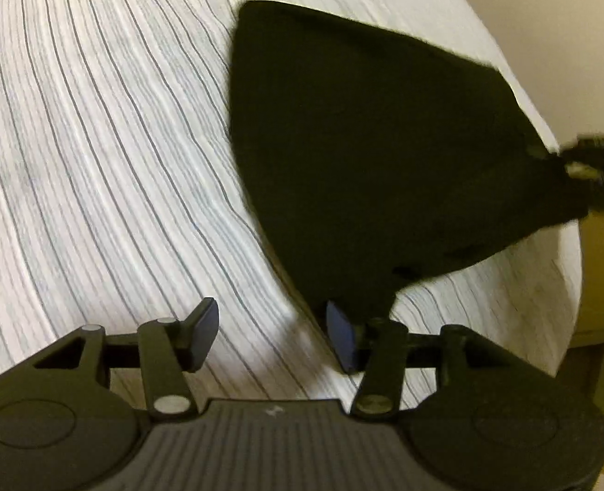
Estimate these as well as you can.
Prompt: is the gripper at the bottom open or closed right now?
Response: it's open, with a clear gap between its two fingers.

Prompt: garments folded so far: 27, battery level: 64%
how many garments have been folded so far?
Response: 27 garments have been folded so far.

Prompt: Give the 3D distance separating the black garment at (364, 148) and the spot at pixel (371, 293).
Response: 10.2 cm

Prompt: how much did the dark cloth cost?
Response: i can't tell what it cost from a photo.

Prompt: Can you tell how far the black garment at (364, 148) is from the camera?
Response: 23.6 cm

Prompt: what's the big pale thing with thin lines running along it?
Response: a striped sheet or bedcover

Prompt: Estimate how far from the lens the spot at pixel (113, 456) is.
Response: 4.5 cm

